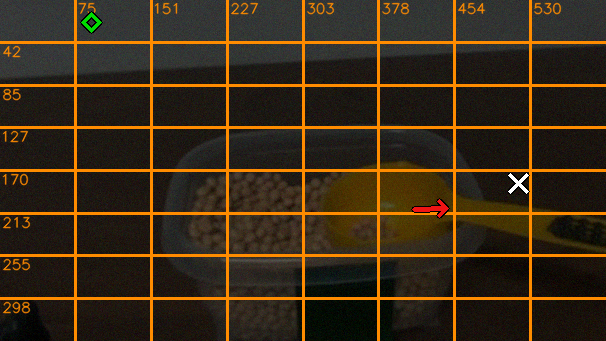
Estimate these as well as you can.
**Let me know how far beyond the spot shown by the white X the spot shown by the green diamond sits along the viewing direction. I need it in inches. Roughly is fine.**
about 6 inches

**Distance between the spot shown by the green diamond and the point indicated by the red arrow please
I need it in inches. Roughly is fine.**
about 17 inches

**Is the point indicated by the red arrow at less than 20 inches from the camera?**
yes

